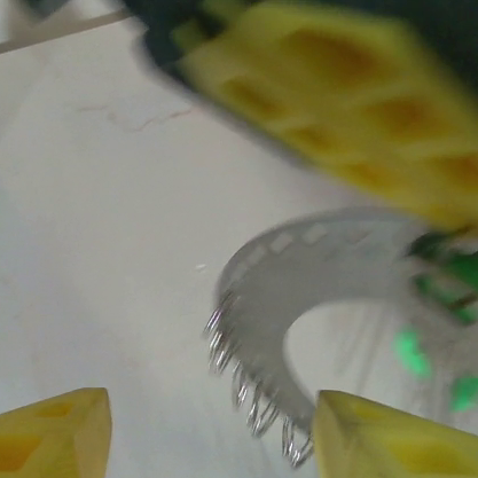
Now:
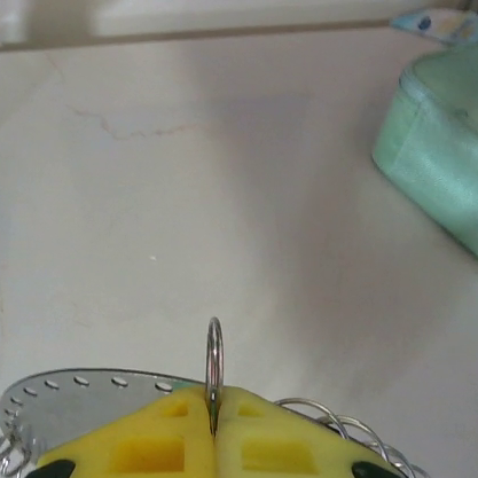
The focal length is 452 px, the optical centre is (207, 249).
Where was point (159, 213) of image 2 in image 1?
[195, 211]
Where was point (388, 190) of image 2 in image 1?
hidden
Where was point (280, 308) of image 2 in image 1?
[363, 305]
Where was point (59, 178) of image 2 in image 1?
[72, 189]
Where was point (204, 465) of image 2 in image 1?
on the gripper
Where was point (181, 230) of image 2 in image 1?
[225, 227]
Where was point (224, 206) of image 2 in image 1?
[268, 189]
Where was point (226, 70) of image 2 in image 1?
hidden
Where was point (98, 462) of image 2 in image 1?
on the gripper
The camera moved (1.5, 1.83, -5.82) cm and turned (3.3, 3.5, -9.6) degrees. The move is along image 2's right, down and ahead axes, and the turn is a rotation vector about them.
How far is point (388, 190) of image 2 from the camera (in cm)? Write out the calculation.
Same point in image 1: hidden, so can't triangulate
Depth by eye: about 40.8 cm
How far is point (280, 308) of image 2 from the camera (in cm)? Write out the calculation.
Same point in image 1: (363, 305)
Lens distortion: small
With the camera's turn undone = (363, 305) rotated by (-3.3, -3.5, 9.6) degrees = (321, 353)
Shift in y = 353 - 308 = 45 px
Pixels from centre = 353 - 249 = 104 px
Depth = (focal length * move down - pixels from centre * move ahead) / shift = (452 * 1.83 - 104 * (-5.82)) / 45 = (827.16 - (-605.28)) / 45 = 1432.44 / 45 = 31.8 cm
